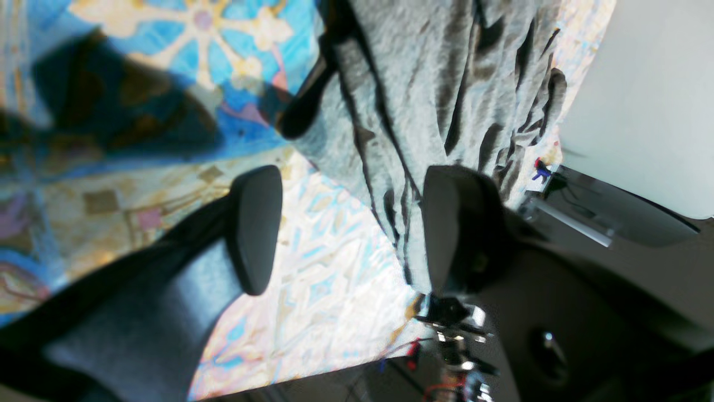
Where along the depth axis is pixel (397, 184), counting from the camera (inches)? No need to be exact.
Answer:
9
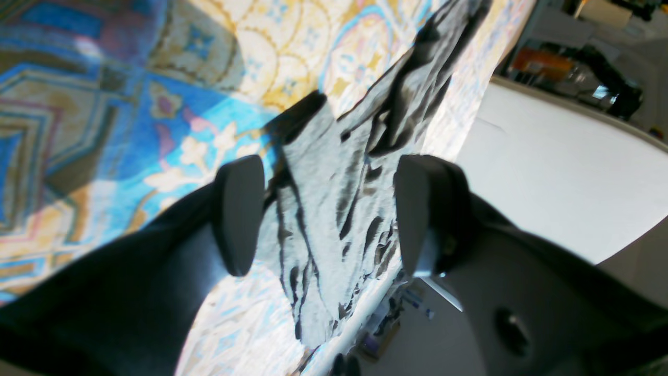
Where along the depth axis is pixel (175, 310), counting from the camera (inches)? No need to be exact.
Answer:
3
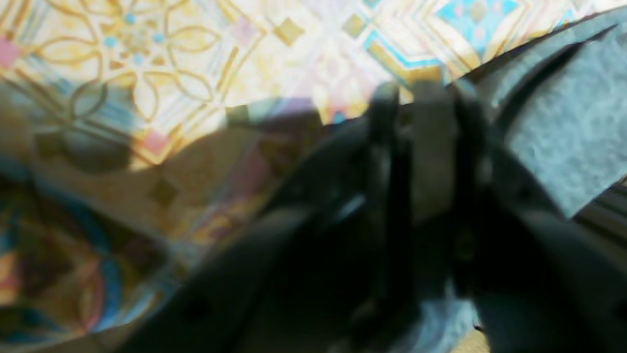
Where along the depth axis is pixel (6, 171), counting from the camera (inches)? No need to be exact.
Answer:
7
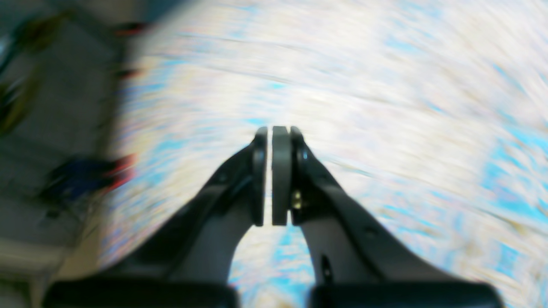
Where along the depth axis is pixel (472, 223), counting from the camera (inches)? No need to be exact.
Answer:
9
